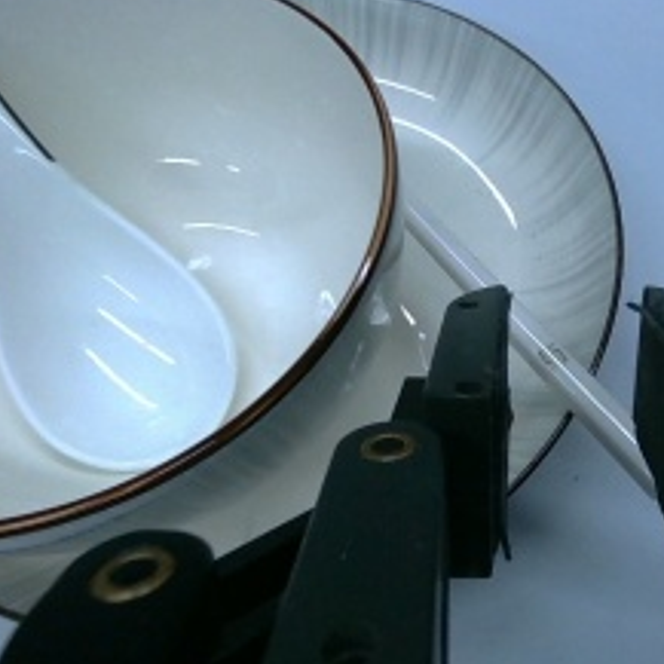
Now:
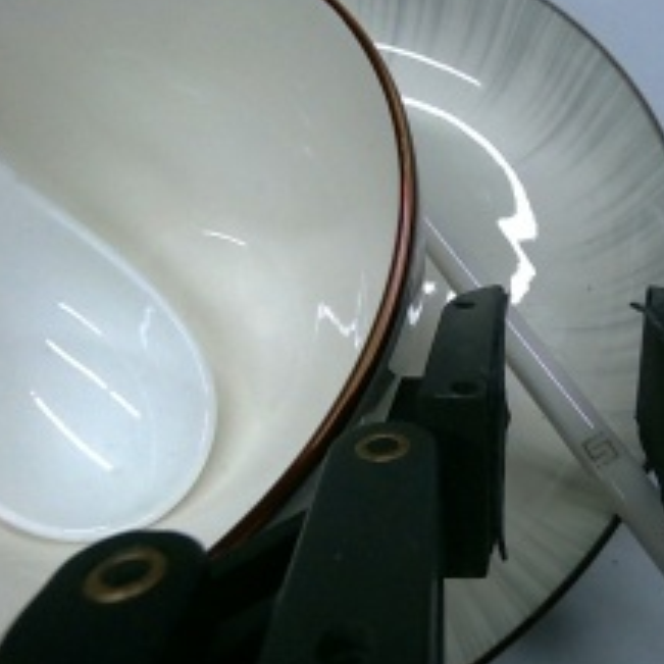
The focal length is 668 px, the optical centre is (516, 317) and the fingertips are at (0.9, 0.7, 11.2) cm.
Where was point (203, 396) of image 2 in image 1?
[225, 355]
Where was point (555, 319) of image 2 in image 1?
[516, 283]
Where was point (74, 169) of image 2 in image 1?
[120, 173]
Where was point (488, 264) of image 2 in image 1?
[459, 240]
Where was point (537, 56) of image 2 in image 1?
[485, 76]
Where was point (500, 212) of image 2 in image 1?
[465, 200]
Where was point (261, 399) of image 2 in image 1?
[269, 356]
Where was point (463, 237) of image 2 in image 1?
[436, 222]
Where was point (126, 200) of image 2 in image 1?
[161, 198]
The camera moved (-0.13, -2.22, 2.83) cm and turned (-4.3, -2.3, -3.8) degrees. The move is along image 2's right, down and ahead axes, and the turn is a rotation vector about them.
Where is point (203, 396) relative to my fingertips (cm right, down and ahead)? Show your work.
Match in image 1: (225, 355)
Lens distortion: small
Without the rotation = (225, 355) rotated by (4.3, 2.3, 3.8) degrees = (256, 286)
Disparity in y = 286 - 396 = -110 px
Pixels from centre = 286 - 317 = -31 px
Depth = (focal length * move down - pixels from centre * move ahead) / disparity = (668 * (-2.22) - (-31) * 2.83) / (-110) = (-1482.96 - (-87.73)) / (-110) = -1395.23 / (-110) = 12.7 cm
Right of the camera = (x - centre x) * depth / focal length = (203 - 516) * 12.7 / 668 = -6.0 cm
Down from the camera = (y - centre y) * depth / focal length = (396 - 317) * 12.7 / 668 = 1.5 cm
From the fingertips = (right, down, depth) - fingertips = (-6.0, 1.5, 12.7) - (0.9, 0.7, 11.2) = (-6.9, 0.8, 1.5) cm
If I closed now, would that point be between the fingertips? no
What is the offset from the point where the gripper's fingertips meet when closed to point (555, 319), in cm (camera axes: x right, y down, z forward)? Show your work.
Match in image 1: (516, 283)
Lens distortion: small
Without the rotation = (516, 283) rotated by (4.3, 2.3, 3.8) degrees = (547, 233)
Disparity in y = 233 - 319 = -86 px
Pixels from centre = 233 - 317 = -84 px
Depth = (focal length * move down - pixels from centre * move ahead) / disparity = (668 * (-2.22) - (-84) * 2.83) / (-86) = (-1482.96 - (-237.72)) / (-86) = -1245.24 / (-86) = 14.5 cm
Right of the camera = (x - centre x) * depth / focal length = (555 - 516) * 14.5 / 668 = 0.8 cm
Down from the camera = (y - centre y) * depth / focal length = (319 - 317) * 14.5 / 668 = 0.0 cm
From the fingertips = (right, down, depth) - fingertips = (0.8, 0.0, 14.5) - (0.9, 0.7, 11.2) = (-0.1, -0.7, 3.3) cm
If I closed now, would that point be between the fingertips? no
